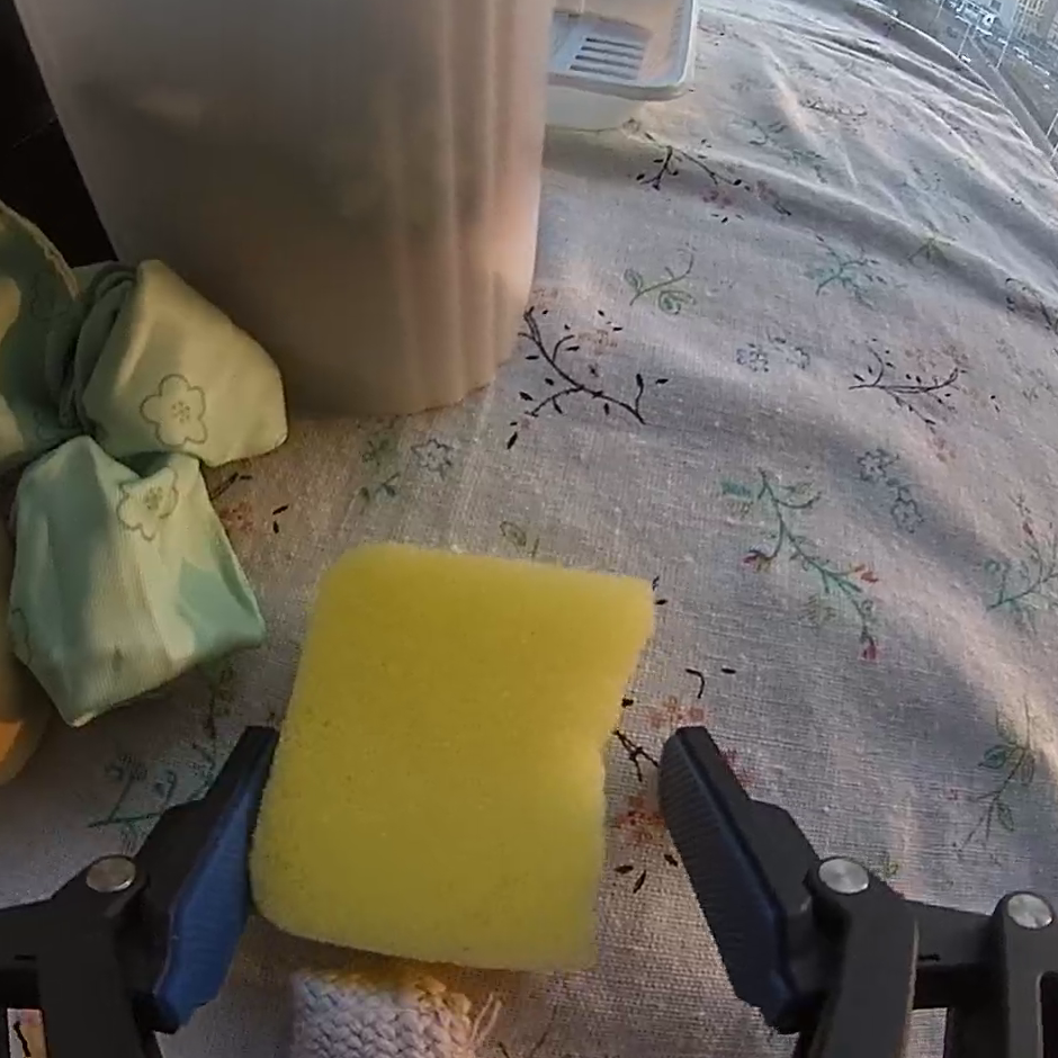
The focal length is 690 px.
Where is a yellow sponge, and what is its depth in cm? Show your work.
Pixel: (431, 812)
Endpoints: (283, 727), (603, 782)
Apparent span = sqrt((603 - 283)**2 + (782 - 727)**2) = 325 px
True span ~ 4.9 cm
Distance = focal length * true span / apparent span = 690 * 4.9 / 325 = 10.4 cm
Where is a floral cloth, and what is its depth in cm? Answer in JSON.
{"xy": [832, 374], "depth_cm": 16.7}
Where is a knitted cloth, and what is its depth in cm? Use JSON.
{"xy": [382, 1050], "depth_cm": 8.1}
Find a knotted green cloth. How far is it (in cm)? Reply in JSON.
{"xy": [100, 379], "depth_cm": 11.1}
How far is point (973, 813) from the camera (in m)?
0.114
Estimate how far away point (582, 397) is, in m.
0.161
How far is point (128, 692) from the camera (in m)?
0.103
